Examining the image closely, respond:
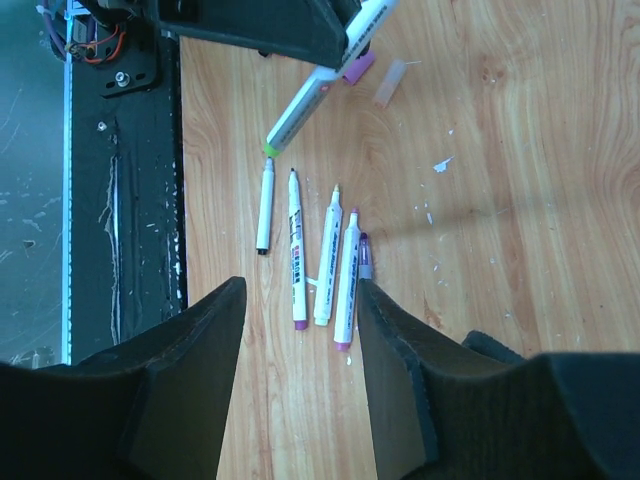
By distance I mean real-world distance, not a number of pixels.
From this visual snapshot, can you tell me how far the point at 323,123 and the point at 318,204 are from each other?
0.232 feet

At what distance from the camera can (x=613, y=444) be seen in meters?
0.030

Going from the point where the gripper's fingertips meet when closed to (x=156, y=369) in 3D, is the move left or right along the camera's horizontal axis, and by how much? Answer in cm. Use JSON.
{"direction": "left", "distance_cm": 2.2}

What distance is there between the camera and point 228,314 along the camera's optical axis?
0.393 ft

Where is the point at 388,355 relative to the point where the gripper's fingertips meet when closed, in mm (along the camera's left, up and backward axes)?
(-22, -7, 62)

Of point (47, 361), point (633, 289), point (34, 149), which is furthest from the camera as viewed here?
point (34, 149)

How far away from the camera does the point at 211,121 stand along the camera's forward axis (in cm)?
36.1

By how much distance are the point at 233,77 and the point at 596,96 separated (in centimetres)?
29.7

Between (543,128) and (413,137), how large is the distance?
0.310ft

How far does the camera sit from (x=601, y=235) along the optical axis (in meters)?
0.267

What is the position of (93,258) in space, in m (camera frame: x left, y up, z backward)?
(0.214, -0.020, -0.369)

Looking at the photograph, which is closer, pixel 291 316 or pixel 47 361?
pixel 291 316

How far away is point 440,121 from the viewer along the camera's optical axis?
1.006ft

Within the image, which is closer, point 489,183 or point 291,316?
point 489,183

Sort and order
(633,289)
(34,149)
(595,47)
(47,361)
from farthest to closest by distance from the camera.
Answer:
1. (34,149)
2. (47,361)
3. (595,47)
4. (633,289)

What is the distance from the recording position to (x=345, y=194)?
0.318m

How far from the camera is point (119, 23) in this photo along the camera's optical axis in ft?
1.286

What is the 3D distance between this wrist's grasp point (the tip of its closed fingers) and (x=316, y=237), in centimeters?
17.1

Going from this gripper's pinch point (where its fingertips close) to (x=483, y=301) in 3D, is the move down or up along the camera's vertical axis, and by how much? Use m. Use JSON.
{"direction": "down", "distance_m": 0.027}

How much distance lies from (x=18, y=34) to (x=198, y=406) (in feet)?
1.780

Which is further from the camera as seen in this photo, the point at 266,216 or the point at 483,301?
the point at 266,216

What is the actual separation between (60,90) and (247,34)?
0.364 metres

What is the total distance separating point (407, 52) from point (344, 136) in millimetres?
87

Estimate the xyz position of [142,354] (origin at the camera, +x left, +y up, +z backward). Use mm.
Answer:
(34, -23, -76)

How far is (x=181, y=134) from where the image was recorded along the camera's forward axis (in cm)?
37.3

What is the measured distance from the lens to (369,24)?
0.445 feet

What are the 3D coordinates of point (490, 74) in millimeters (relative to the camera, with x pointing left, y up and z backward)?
(-136, 128, -302)
